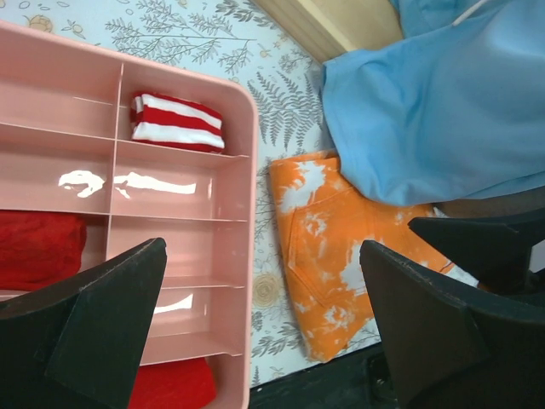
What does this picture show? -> A gripper's dark jaws reach over a table with a pink divided organizer holding folded red fabric, next to a folded orange-and-white cloth and some light blue fabric.
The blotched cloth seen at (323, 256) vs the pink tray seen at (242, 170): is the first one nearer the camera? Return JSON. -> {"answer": false}
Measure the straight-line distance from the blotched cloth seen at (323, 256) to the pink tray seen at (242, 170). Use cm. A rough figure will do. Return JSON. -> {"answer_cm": 16}
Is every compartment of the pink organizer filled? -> No, several are empty.
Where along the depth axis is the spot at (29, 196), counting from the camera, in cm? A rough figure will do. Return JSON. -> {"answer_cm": 29}
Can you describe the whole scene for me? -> A pink organizer with compartments sits on the left, holding a red-and-white striped folded item and some plain red fabric, with several sections left empty. To its right are a folded orange cloth with white blotches and a draped piece of light blue fabric, all on a pale surface printed with ferns and other plants. Dark gripper jaws come in from the lower part of the view.
